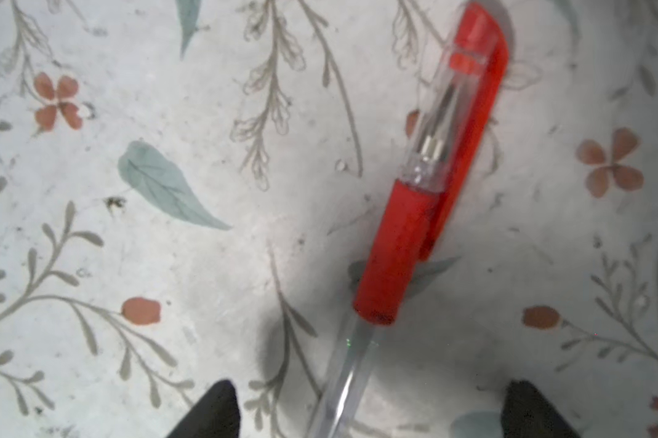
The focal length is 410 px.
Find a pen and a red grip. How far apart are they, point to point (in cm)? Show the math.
Pen: at (447, 138), depth: about 8.8 cm
Red grip: at (405, 219), depth: about 8.8 cm
Offset across the image: about 1.8 cm
Depth offset = 8.8 - 8.8 = 0.0 cm
Total distance = sqrt(offset across the image^2 + depth offset^2) = sqrt(1.8^2 + 0.0^2) = 1.8 cm
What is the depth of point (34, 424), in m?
0.118
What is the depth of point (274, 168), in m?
0.098
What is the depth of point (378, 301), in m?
0.091
